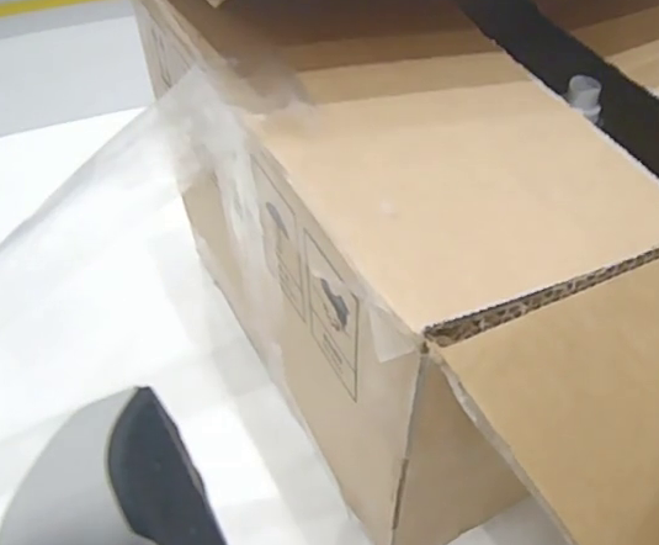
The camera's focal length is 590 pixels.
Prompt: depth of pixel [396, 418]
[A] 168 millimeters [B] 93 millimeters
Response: [A]

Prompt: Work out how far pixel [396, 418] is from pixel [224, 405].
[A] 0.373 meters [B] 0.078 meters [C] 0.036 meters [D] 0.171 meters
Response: [D]

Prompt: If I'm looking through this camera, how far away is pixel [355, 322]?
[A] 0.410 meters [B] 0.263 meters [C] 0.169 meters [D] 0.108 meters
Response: [C]

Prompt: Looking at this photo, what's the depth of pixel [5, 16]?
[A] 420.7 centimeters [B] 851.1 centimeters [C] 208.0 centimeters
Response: [C]

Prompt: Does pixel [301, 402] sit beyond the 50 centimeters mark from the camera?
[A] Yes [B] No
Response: [B]

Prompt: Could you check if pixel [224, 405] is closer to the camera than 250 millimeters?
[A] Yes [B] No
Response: [B]

